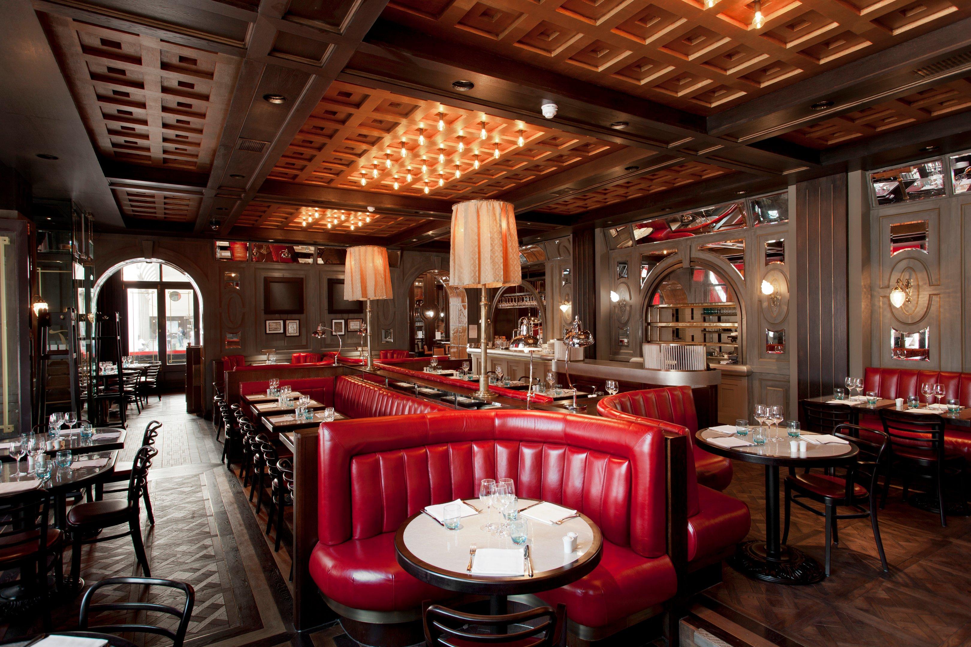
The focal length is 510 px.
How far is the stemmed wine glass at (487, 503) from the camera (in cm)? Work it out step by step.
Edge pixels: (488, 478), (484, 529)
Real span ≈ 22.7 cm
Span in the image = √((488 - 484)² + (529 - 478)²) = 51 px
Depth = focal length × real span / span in the image = 510 × 22.7 / 51 = 227.0 cm
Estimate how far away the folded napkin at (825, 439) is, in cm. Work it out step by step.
Edge pixels: (803, 439), (848, 441)
Real span ≈ 31.7 cm
Span in the image = √((848 - 803)² + (441 - 439)²) = 45 px
Depth = focal length × real span / span in the image = 510 × 31.7 / 45 = 359.3 cm
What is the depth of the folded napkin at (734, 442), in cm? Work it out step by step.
Edge pixels: (706, 438), (755, 446)
Real span ≈ 33.7 cm
Span in the image = √((755 - 706)² + (446 - 438)²) = 50 px
Depth = focal length × real span / span in the image = 510 × 33.7 / 50 = 343.7 cm
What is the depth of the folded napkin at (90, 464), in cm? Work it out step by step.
Edge pixels: (70, 466), (107, 461)
Real span ≈ 25.6 cm
Span in the image = √((107 - 70)² + (466 - 461)²) = 37 px
Depth = focal length × real span / span in the image = 510 × 25.6 / 37 = 352.9 cm
